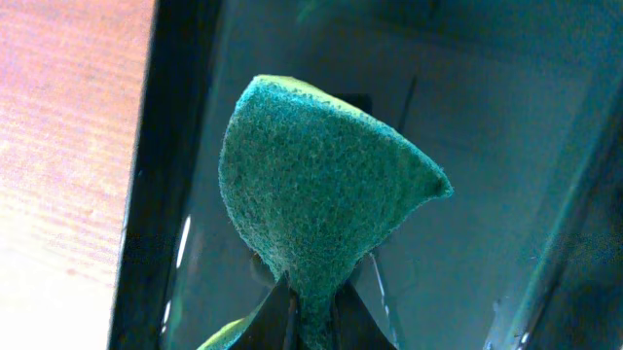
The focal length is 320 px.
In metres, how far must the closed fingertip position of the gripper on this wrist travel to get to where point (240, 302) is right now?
0.082

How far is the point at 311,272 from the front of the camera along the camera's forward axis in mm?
81

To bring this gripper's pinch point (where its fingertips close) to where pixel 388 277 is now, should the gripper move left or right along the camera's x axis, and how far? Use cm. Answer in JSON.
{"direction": "right", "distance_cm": 3.8}

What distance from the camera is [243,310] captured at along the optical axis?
162 mm

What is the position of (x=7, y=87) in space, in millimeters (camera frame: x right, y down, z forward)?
(-150, -43, 153)

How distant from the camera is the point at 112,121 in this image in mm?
153

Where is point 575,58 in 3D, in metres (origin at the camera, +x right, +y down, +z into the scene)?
(0.110, -0.049, 0.132)

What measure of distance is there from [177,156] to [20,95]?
85 millimetres

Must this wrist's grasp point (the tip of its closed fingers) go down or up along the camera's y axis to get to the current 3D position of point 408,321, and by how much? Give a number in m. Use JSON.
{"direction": "down", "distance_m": 0.040}

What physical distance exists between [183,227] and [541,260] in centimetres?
17.2

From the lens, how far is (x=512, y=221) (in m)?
0.145

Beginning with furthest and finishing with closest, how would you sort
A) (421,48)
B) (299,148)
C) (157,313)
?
(157,313) > (421,48) > (299,148)

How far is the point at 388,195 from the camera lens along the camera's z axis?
0.084m

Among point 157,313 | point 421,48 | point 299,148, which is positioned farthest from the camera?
point 157,313

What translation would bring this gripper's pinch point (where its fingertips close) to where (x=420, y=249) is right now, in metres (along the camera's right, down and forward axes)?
(0.052, 0.002, 0.056)

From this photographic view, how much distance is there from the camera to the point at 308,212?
0.265ft

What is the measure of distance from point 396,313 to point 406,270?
0.024 meters

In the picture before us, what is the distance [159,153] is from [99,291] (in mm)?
88

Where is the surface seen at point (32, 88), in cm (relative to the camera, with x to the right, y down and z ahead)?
(-13.7, -4.2, 15.2)

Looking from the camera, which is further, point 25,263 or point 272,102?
point 25,263

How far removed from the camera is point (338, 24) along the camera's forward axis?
13.6 centimetres

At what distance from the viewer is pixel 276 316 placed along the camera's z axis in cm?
6.5

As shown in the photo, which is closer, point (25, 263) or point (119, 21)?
point (119, 21)

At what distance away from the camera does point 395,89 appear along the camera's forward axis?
0.455 feet

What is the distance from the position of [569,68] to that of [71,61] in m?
0.225

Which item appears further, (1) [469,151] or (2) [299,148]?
(1) [469,151]

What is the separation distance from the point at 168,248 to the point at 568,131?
192 millimetres
